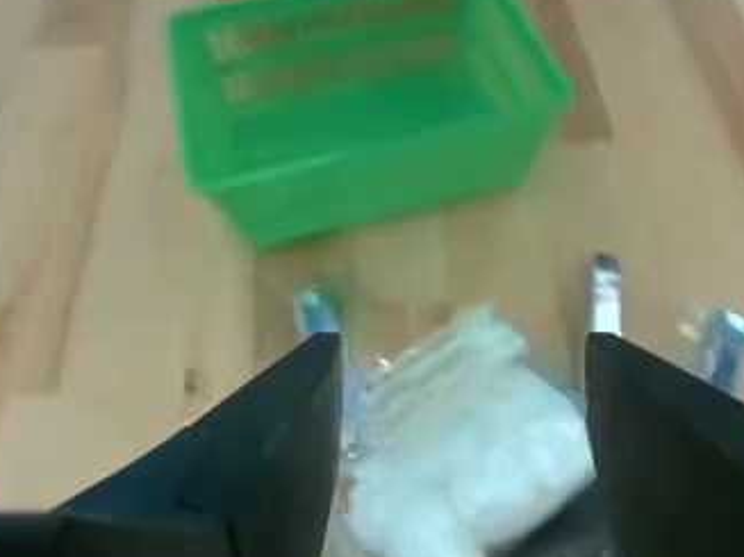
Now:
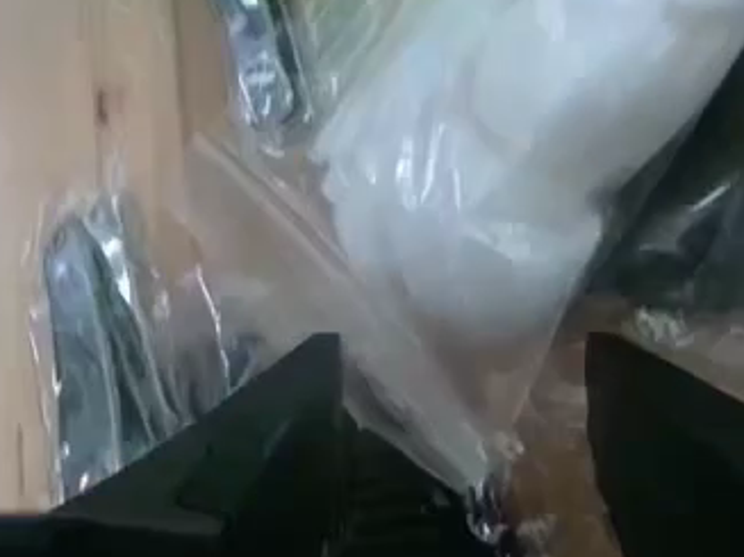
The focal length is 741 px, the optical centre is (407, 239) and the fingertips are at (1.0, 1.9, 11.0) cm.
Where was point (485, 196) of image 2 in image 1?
[441, 532]
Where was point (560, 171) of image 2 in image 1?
[475, 531]
